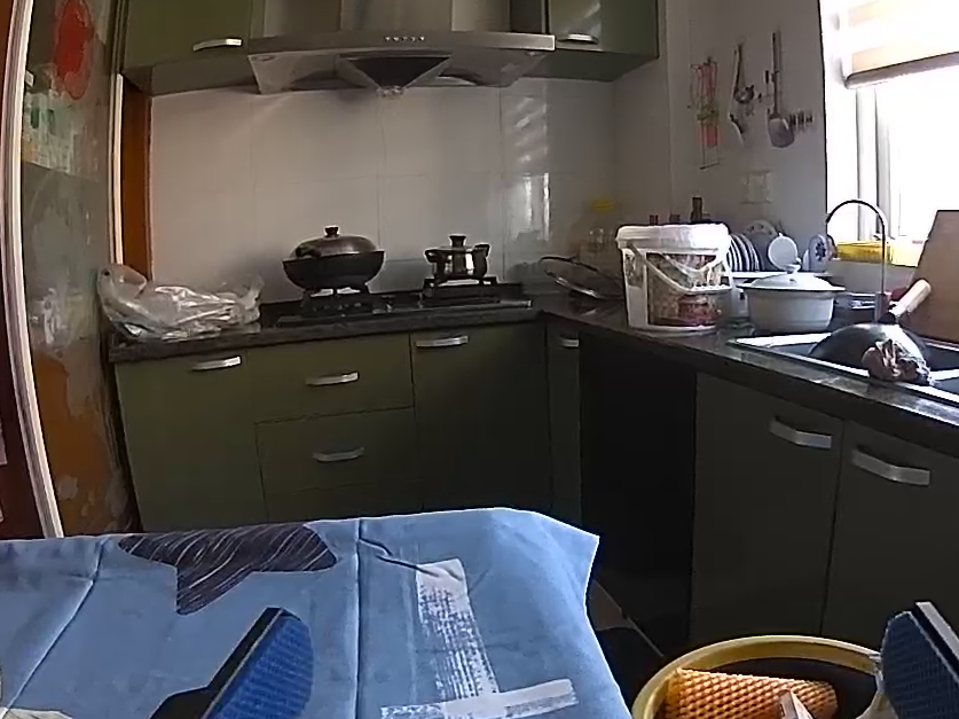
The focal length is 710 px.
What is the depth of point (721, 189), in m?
2.039
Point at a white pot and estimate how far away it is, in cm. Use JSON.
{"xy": [788, 299], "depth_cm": 137.3}
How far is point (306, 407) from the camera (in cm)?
185.9
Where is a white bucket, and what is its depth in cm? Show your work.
Pixel: (674, 268)
Edges: (624, 281), (727, 276)
Size in the image = √((727 − 624)² + (281 − 276)²) = 103 px
Actual size ≈ 21.4 cm
Distance = focal length × actual size ÷ size in the image = 710 × 21.4 ÷ 103 = 147.5 cm
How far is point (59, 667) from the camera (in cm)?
39.0
